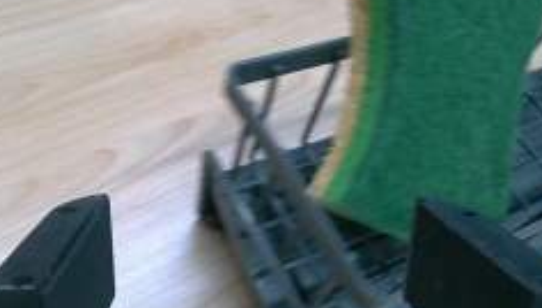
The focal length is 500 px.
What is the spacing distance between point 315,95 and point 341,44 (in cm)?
11.7

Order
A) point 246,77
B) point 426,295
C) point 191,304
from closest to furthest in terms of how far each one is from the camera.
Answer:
point 426,295, point 246,77, point 191,304

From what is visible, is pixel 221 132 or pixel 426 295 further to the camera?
pixel 221 132

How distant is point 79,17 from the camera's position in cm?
31.6

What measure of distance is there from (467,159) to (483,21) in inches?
1.88

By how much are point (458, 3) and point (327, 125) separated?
5.17 inches

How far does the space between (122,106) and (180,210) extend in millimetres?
74

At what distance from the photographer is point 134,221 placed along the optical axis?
24.0cm

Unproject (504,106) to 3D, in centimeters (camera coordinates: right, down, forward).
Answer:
(8.2, -1.6, 19.1)

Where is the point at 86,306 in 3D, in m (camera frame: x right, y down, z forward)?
(-0.032, 0.026, 0.081)

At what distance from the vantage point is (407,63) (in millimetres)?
172

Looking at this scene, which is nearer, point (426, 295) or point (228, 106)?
point (426, 295)

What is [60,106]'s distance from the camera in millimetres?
271

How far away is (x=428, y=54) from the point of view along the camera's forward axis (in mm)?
175

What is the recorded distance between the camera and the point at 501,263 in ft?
0.254

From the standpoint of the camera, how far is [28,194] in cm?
23.5

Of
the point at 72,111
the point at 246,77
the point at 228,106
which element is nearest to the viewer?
the point at 246,77

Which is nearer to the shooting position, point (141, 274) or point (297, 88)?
point (141, 274)

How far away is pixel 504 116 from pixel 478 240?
121 millimetres

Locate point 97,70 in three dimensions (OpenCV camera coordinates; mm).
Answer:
(-104, -50, 293)

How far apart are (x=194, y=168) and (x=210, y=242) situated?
0.044m

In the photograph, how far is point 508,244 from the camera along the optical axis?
8.3cm

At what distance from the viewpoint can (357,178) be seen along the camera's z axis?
0.163 meters
